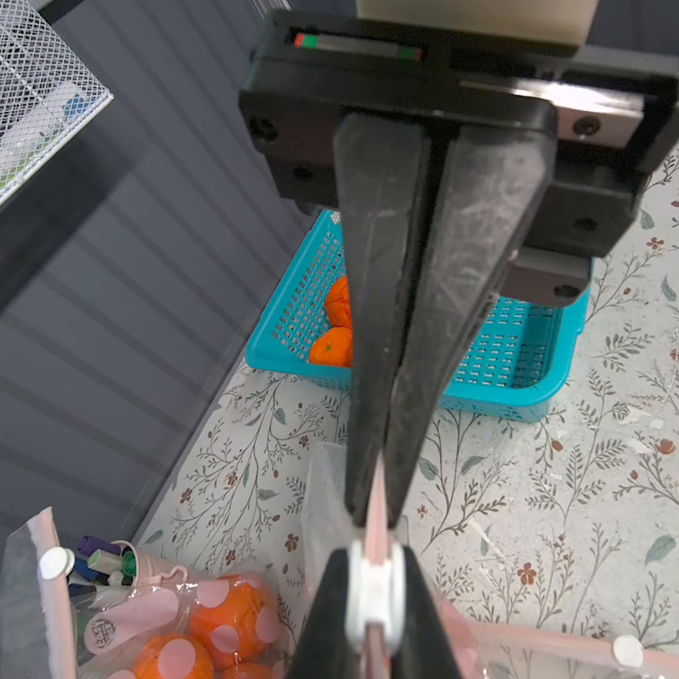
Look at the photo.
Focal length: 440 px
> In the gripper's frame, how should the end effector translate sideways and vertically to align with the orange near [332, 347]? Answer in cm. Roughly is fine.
4 cm to the left, 17 cm down.
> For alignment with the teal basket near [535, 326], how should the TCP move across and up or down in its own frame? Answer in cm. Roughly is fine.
17 cm to the right, 12 cm down.
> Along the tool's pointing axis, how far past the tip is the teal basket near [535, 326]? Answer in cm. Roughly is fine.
35 cm.
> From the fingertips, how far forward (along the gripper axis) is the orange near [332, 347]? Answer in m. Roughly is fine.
0.38 m.
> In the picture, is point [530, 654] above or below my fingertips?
Below.
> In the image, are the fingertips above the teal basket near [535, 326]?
No.
